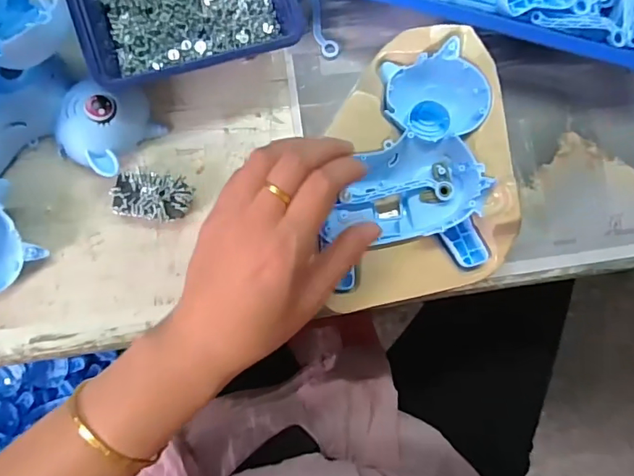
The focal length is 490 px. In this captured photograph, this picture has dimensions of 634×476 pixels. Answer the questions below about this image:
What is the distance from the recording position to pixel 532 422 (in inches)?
20.91

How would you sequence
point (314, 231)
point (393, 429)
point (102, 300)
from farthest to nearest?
point (393, 429) > point (102, 300) > point (314, 231)

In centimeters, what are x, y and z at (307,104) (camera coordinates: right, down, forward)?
(-0.7, -10.5, 37.5)

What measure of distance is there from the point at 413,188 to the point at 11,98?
0.283 m

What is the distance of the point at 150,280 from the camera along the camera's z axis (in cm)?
36.6

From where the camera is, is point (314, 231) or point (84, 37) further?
point (84, 37)

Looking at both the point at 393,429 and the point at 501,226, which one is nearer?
the point at 501,226

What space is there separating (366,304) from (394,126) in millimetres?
123

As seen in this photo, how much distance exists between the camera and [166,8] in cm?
34.5

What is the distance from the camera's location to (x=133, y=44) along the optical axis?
337mm

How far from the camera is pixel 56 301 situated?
36.3cm

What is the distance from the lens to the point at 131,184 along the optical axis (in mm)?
348

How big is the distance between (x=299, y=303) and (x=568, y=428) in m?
1.011

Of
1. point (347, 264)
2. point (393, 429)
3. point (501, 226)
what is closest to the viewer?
point (347, 264)

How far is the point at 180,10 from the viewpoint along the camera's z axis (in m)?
0.345

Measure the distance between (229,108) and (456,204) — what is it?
18.4 cm

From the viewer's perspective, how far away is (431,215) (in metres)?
0.343

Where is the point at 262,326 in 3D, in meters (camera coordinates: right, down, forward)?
(-0.029, 0.046, 0.269)

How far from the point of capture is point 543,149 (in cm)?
38.5

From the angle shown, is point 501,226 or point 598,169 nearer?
point 501,226

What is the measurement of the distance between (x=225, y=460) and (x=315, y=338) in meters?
0.633

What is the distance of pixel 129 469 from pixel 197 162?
20.1 cm

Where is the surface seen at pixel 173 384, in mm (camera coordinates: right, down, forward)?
(-76, 77, 273)
